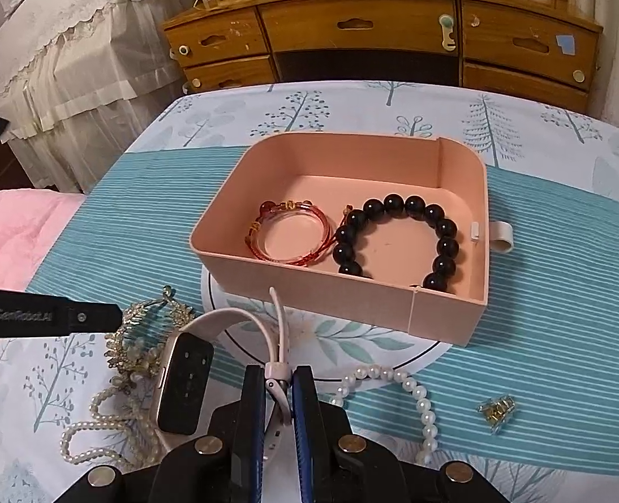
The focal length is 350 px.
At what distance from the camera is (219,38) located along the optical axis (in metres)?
0.851

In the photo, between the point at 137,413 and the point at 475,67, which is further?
the point at 475,67

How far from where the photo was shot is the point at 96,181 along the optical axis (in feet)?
4.608

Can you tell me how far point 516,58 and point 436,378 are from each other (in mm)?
801

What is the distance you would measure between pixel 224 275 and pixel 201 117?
303 millimetres

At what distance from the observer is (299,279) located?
187 mm

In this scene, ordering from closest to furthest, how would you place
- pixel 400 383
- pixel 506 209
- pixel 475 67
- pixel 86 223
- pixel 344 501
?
pixel 344 501 → pixel 400 383 → pixel 506 209 → pixel 86 223 → pixel 475 67

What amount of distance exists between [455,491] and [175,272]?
249 mm

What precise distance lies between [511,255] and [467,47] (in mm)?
692

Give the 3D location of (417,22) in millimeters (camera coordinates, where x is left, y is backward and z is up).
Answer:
(-262, -653, 537)

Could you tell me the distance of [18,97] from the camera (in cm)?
115.1

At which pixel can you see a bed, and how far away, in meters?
(542, 300), 0.189 meters

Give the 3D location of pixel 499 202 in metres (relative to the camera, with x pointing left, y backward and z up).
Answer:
(-0.151, -0.244, 0.043)

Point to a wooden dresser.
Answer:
(373, 29)

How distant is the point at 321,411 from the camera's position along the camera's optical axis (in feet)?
0.306

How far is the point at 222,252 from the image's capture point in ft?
0.780

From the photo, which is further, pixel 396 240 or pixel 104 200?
pixel 104 200

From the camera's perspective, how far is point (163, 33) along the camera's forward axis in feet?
2.857

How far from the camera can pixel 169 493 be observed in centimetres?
5.5

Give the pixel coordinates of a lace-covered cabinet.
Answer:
[80,52]
